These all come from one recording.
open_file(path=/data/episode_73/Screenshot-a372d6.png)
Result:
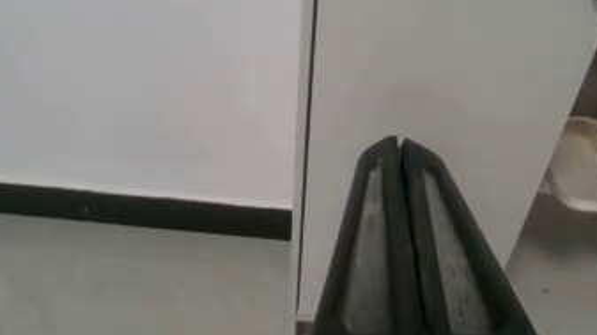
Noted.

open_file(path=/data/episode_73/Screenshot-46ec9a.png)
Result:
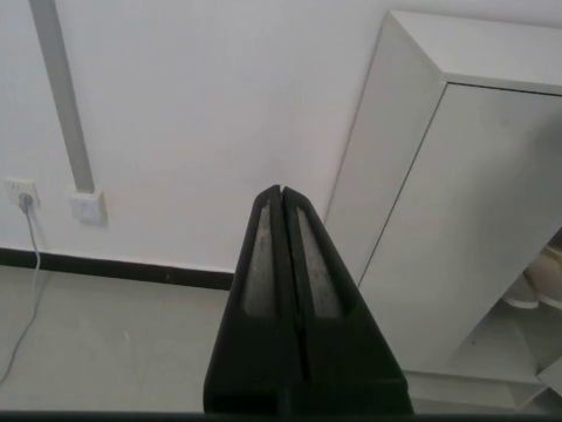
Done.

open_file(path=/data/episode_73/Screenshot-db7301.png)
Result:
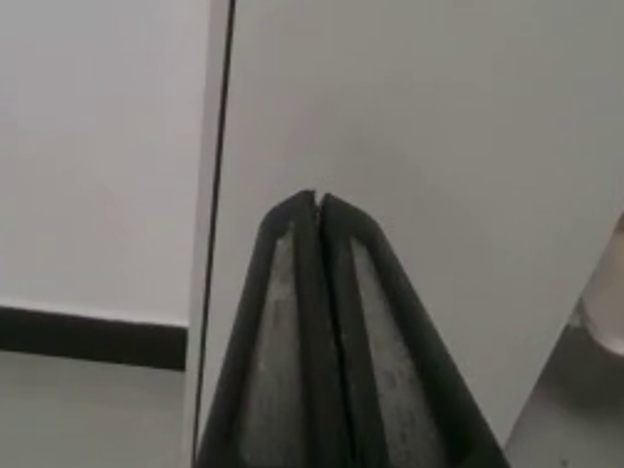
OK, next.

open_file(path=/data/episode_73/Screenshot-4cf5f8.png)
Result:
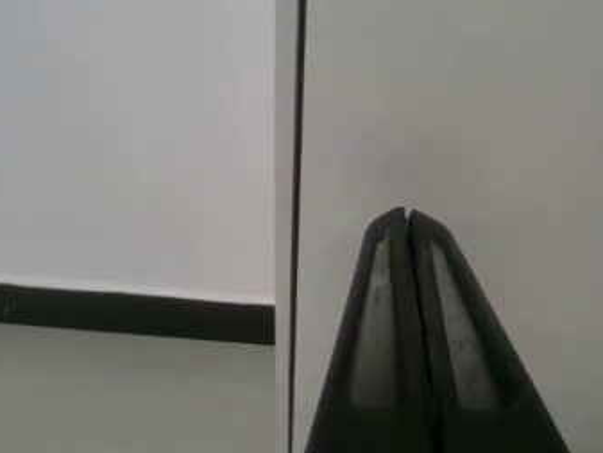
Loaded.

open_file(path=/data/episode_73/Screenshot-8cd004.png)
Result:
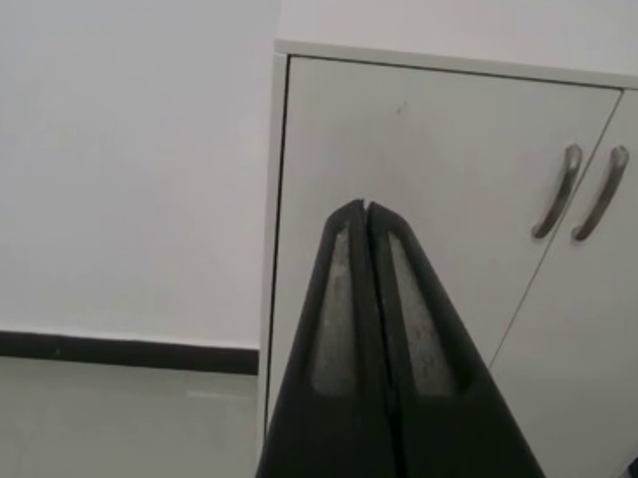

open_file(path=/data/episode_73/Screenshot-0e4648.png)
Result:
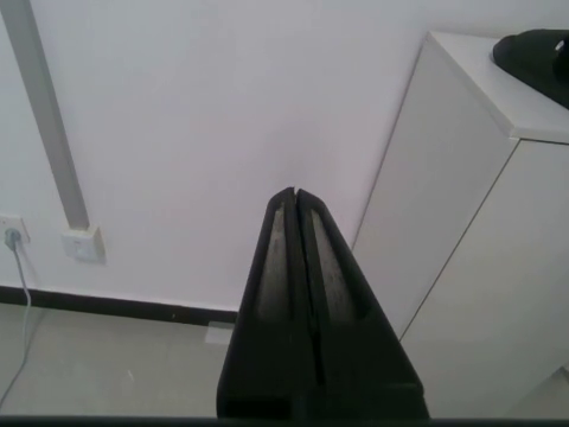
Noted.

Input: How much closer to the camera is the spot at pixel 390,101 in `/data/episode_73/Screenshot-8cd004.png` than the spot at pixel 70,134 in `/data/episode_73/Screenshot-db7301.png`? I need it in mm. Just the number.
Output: 349
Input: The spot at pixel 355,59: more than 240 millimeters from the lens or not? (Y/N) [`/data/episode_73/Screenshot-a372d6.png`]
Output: Y.
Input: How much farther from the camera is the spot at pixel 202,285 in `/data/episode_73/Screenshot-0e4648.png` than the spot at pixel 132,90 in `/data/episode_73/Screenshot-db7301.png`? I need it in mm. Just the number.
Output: 137
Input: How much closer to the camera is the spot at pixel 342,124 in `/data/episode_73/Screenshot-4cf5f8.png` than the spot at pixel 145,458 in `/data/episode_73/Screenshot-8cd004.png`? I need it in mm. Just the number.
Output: 634
